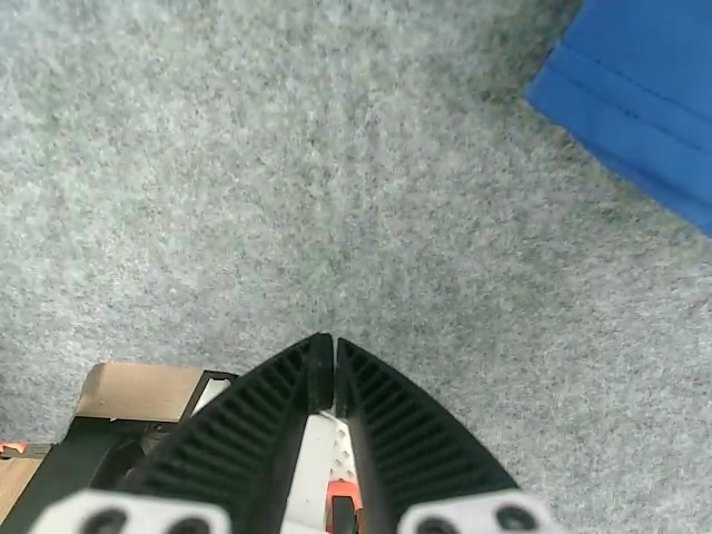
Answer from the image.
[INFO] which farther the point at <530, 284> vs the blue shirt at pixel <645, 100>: point at <530, 284>
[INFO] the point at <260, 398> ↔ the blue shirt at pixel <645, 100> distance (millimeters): 112
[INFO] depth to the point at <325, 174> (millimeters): 171
